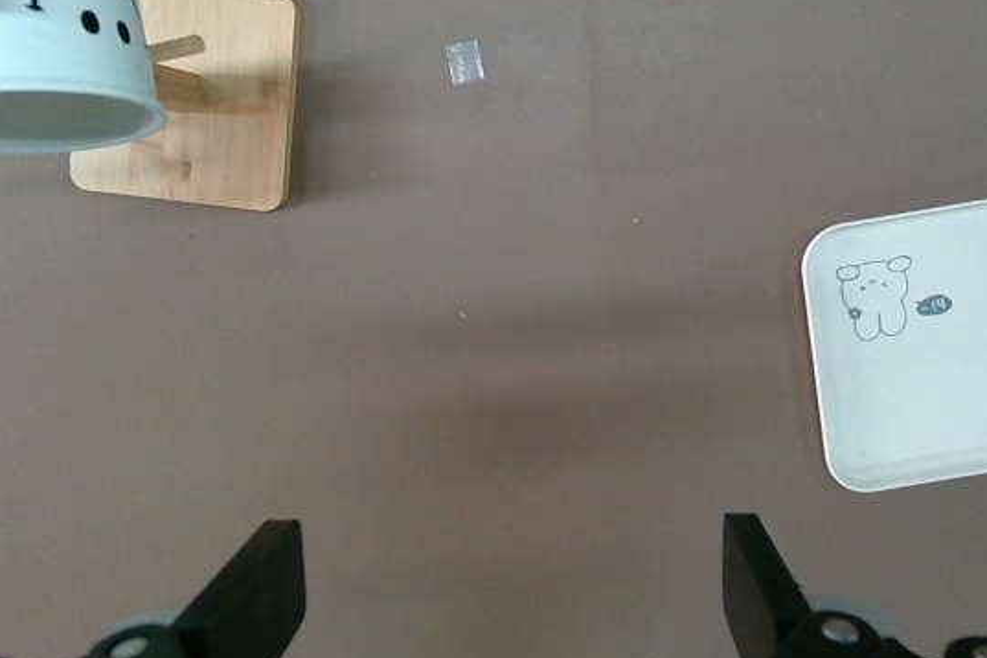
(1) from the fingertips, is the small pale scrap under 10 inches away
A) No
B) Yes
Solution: A
